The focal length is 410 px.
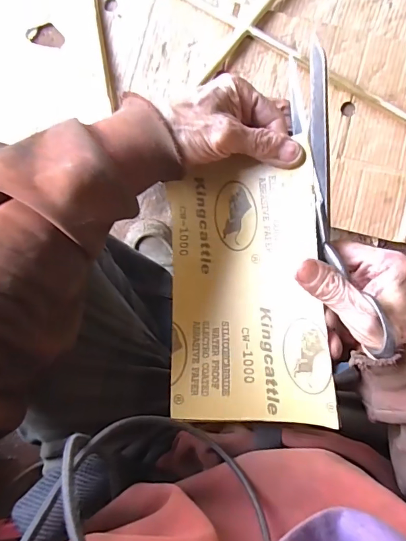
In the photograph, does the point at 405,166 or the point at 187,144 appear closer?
the point at 187,144

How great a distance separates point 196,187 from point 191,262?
67 millimetres

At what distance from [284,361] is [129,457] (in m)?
0.17

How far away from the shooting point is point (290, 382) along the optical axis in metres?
0.33

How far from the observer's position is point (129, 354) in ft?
1.31

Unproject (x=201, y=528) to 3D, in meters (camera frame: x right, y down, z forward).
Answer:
(-0.001, 0.150, 0.247)

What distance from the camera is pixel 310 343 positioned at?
31.7 centimetres

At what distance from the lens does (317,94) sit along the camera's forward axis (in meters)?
0.29

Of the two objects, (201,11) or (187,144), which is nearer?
(187,144)

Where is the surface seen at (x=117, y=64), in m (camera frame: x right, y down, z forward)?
(-0.140, -0.336, 0.643)

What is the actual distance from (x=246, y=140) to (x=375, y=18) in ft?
1.66

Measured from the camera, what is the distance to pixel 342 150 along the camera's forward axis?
2.060ft

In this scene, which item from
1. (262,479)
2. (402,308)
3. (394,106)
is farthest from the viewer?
(394,106)

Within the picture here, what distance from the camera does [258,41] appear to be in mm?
622

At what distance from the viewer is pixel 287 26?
62.4 centimetres

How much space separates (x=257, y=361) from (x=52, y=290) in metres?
0.17

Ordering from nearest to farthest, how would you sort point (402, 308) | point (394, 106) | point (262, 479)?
1. point (402, 308)
2. point (262, 479)
3. point (394, 106)

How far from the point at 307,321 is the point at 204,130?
0.17m

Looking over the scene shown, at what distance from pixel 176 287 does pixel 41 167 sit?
6.08 inches

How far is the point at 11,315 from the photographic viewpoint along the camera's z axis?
0.27m

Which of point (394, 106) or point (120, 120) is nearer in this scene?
point (120, 120)

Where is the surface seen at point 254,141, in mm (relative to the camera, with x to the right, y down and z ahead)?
(38, -96, 295)

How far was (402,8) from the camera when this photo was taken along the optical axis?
61.4 centimetres
